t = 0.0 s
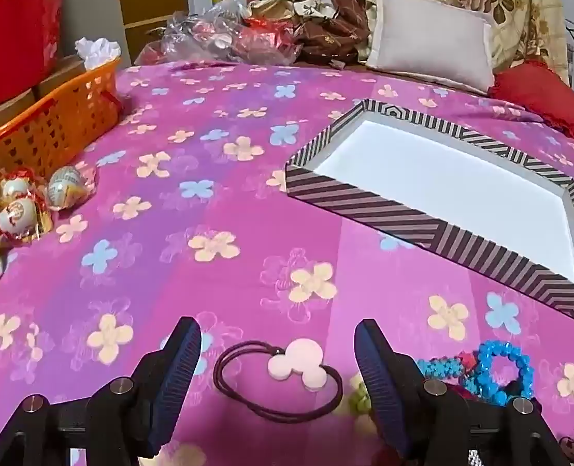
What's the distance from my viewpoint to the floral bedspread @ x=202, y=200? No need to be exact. 312 millimetres.
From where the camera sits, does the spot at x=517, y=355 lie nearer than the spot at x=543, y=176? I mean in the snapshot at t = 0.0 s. Yes.
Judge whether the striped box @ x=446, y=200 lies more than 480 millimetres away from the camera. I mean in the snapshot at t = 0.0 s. No.
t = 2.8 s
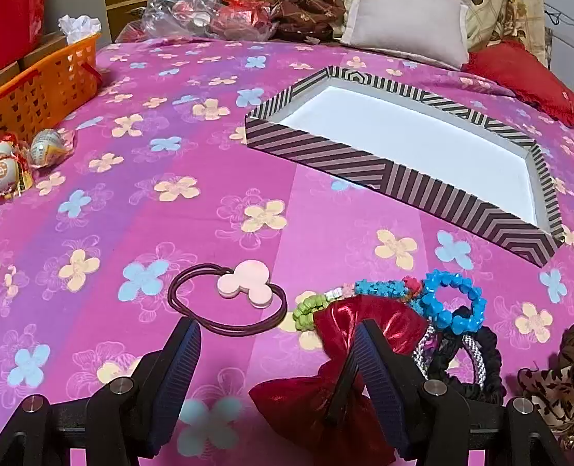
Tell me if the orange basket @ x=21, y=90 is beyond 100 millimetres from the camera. Yes.
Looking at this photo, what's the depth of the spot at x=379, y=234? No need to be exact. 247 millimetres.
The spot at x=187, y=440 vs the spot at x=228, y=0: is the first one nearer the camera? Yes.
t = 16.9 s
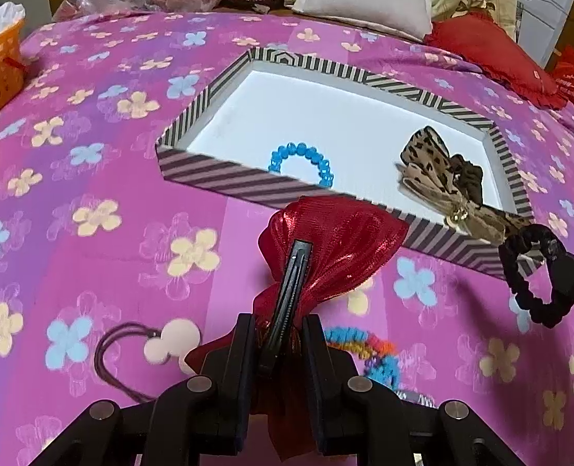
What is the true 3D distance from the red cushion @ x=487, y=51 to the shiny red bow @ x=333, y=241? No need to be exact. 829 millimetres.
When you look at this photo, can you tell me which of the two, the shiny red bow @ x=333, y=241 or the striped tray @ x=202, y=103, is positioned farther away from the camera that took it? The striped tray.
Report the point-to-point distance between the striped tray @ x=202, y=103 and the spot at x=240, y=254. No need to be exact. 156 millimetres.
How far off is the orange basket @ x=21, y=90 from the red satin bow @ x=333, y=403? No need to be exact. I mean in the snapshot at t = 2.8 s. 508 millimetres.
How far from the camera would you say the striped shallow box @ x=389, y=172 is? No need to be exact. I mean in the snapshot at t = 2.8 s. 260 millimetres.
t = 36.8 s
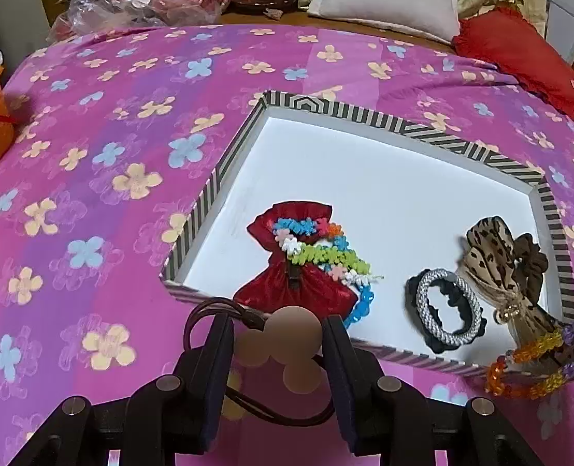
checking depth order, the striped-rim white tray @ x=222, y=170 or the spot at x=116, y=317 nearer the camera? The spot at x=116, y=317.
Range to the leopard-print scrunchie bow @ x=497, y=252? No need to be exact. 212 millimetres.
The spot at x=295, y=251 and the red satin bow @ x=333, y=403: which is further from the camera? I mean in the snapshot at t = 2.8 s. The spot at x=295, y=251.
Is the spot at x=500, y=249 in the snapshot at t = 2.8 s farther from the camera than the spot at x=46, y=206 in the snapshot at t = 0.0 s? No.
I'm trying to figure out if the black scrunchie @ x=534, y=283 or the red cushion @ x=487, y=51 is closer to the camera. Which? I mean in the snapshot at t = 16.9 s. The black scrunchie.
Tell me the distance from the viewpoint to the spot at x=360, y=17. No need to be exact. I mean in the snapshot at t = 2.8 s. 800 millimetres.
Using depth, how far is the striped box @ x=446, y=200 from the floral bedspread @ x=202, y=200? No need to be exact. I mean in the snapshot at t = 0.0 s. 252 millimetres.
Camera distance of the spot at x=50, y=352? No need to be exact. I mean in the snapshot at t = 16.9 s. 152 millimetres.
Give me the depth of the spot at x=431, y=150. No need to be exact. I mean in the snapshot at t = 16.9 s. 247 millimetres.
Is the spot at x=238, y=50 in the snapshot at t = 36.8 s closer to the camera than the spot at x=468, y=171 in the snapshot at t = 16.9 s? No.
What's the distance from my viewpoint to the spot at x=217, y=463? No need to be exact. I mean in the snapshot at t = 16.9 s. 134 millimetres.
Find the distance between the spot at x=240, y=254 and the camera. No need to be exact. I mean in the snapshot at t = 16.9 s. 215 millimetres.
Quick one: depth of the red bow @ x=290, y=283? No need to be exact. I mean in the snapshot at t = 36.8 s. 208 millimetres.
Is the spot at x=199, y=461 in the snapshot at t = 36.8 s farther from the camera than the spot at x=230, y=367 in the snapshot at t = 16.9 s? Yes.
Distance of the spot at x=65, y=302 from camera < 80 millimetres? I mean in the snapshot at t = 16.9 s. No.
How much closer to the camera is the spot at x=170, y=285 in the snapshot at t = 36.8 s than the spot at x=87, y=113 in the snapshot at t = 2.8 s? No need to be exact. 227 millimetres.
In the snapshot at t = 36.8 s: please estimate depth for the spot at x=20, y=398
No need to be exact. 160 millimetres.
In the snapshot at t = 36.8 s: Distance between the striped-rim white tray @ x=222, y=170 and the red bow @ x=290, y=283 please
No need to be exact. 109 millimetres.
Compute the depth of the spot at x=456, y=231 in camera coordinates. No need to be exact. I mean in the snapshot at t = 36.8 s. 263 millimetres.
